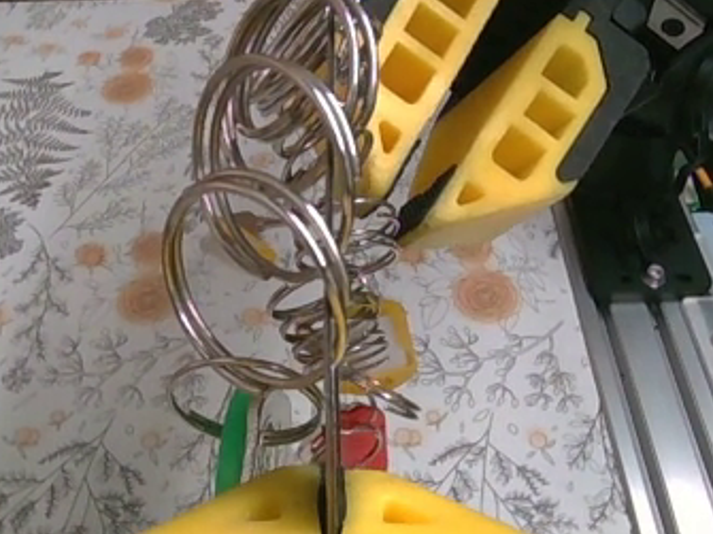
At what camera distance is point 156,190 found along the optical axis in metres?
0.563

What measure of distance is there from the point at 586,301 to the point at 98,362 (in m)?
0.287

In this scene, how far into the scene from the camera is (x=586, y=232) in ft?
1.708

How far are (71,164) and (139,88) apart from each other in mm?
96

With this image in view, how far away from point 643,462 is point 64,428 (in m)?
0.304

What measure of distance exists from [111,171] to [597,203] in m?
0.330

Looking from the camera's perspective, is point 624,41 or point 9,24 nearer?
point 624,41

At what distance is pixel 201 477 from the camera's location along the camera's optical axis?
1.401ft

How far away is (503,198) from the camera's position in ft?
0.603

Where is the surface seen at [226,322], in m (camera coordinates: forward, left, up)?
(0.490, 0.077, -0.032)

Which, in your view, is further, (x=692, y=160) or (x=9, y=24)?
(x=9, y=24)

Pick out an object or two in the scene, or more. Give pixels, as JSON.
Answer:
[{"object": "green key", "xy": [235, 441]}, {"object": "yellow key", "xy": [384, 345]}, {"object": "red key", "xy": [358, 437]}]

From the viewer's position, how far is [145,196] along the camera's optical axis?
560 mm

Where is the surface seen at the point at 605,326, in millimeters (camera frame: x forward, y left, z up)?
(496, -145, -34)

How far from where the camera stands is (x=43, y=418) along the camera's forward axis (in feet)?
1.469

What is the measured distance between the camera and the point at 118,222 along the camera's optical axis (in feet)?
1.786

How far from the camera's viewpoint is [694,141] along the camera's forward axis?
500 millimetres

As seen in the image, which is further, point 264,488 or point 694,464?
point 694,464
